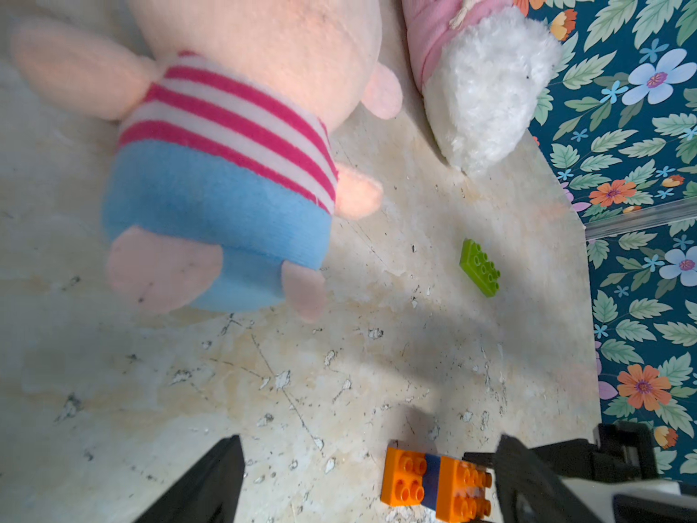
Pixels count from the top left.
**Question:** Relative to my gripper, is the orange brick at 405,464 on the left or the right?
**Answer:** right

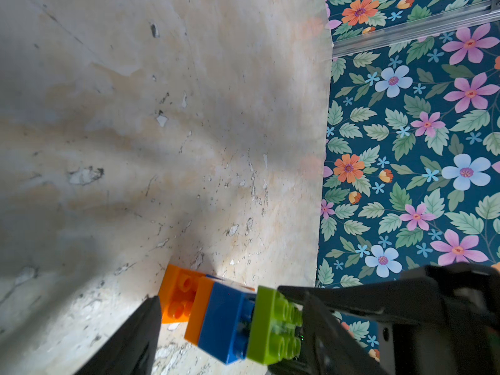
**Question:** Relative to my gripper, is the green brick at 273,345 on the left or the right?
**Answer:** right

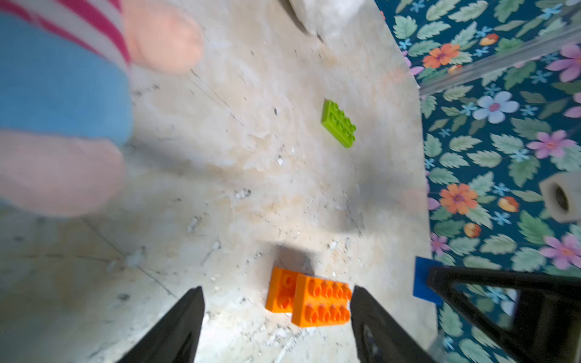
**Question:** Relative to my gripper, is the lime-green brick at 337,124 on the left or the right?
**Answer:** right

